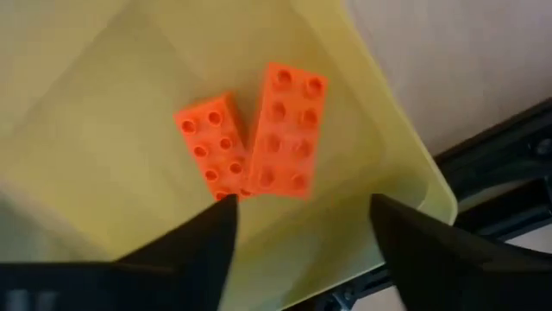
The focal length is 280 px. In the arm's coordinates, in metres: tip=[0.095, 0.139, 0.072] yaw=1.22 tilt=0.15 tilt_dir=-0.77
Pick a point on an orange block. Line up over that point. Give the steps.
Orange block: pixel (286, 130)
Going straight down, the gripper lands at: (303, 150)
Offset right in the image ≈ -0.010 m
Offset up in the image ≈ 0.011 m
Image right, in the arm's axes = (cos(yaw), sin(yaw)) = (cos(1.22), sin(1.22)) = (0.344, 0.939)
Image up, in the arm's axes = (-sin(yaw), cos(yaw)) = (-0.939, 0.344)
Move = offset right × image right + offset up × image up = -0.010 × (0.344, 0.939) + 0.011 × (-0.939, 0.344) = (-0.014, -0.006) m
Goal = tip + move = (0.095, 0.139) + (-0.014, -0.006) = (0.081, 0.133) m
Length of the move = √((-0.014)² + (-0.006)²) = 0.015 m
Lined up to begin with (within 0.02 m)? 0.015 < 0.02, so yes
